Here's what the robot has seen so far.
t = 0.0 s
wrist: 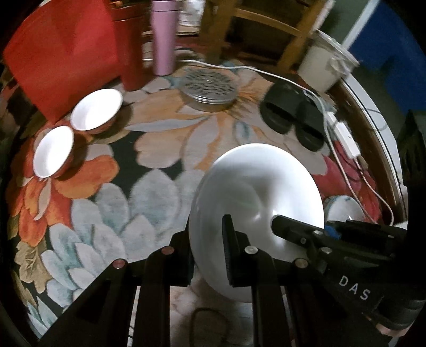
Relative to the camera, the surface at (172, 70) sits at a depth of 367 mm.
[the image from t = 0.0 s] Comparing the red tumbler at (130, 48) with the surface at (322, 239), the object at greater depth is the red tumbler at (130, 48).
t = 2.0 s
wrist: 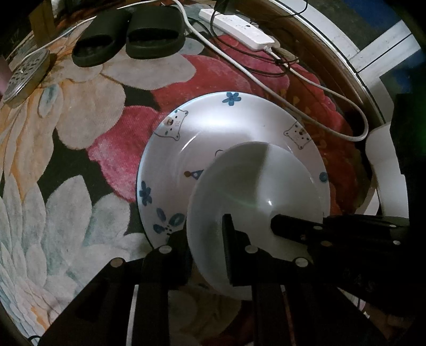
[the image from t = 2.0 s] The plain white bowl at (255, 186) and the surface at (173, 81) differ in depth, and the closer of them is the plain white bowl at (255, 186).
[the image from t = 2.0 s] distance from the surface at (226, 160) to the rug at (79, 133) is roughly 179 mm
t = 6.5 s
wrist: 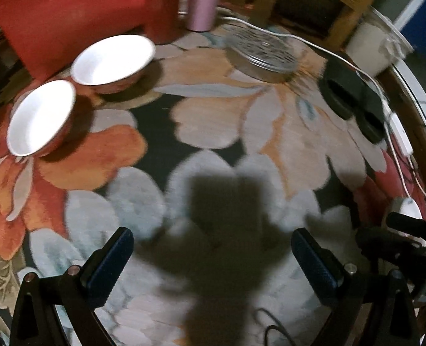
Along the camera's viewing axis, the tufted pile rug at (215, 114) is 240 mm out.
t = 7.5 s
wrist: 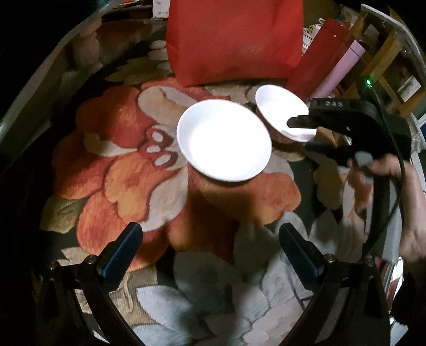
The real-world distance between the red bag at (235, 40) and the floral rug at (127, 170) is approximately 240 mm.
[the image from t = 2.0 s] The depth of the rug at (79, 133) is 144 mm.
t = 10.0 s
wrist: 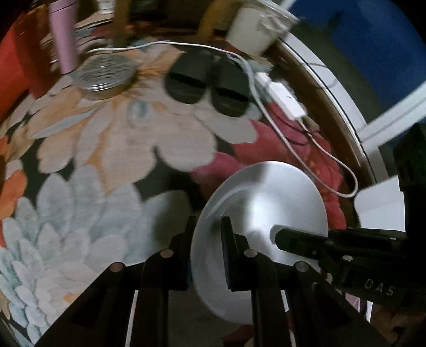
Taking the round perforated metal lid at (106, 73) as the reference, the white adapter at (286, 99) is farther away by 194 mm.
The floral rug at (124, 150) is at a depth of 244 mm.
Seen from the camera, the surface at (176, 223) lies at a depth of 234 mm.
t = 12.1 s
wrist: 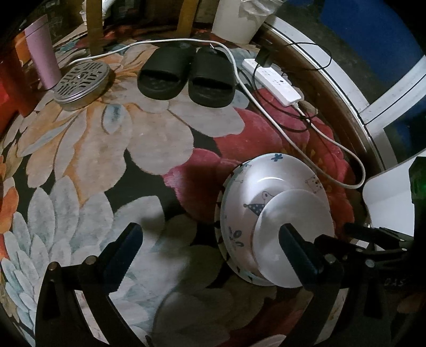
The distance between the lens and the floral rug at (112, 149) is 220 mm.
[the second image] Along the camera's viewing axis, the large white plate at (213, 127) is 154 mm out.
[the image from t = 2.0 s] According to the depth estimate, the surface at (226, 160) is 109 mm from the camera.
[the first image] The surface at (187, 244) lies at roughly 86 mm from the camera.
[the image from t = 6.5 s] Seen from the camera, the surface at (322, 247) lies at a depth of 204 mm.
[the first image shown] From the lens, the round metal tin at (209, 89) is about 322 mm away.
